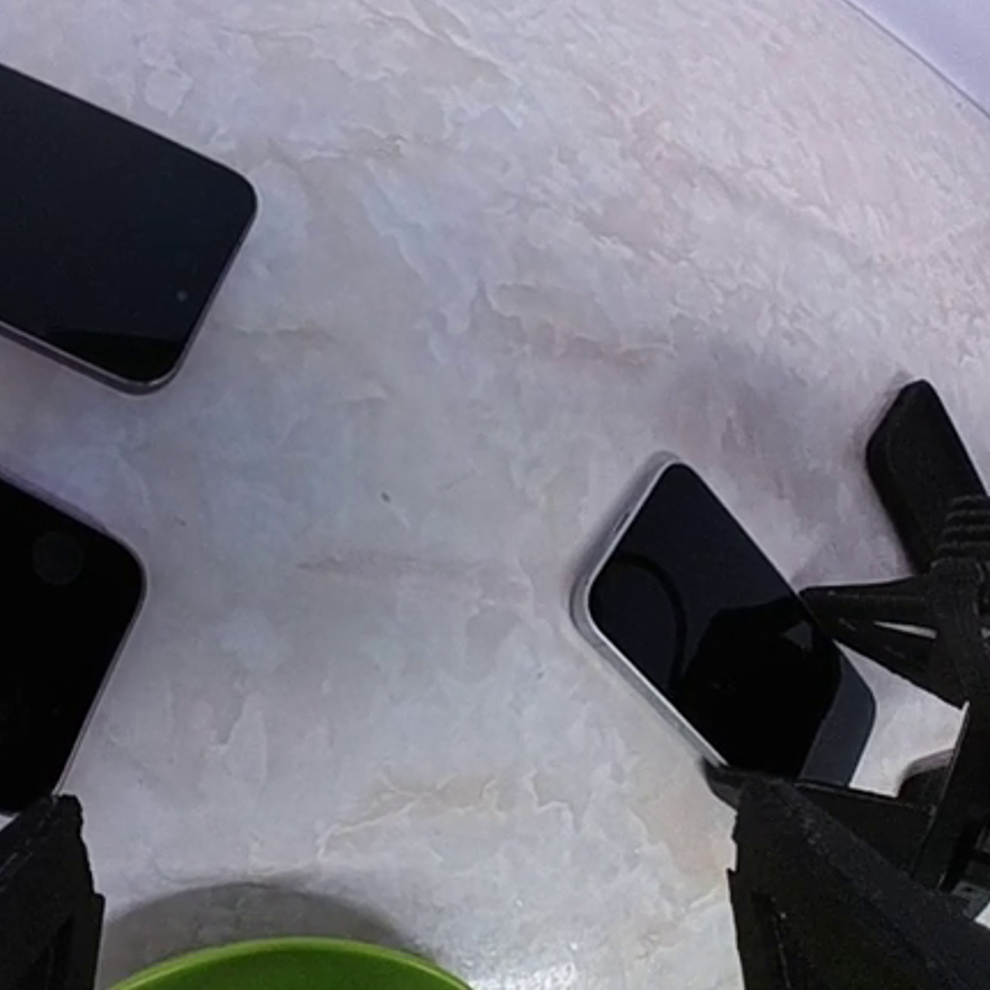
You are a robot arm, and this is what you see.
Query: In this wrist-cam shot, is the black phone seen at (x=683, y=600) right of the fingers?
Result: Yes
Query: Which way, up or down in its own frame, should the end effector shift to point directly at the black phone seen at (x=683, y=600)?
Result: Down
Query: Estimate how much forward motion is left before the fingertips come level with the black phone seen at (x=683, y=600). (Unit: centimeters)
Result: 14.1 centimeters
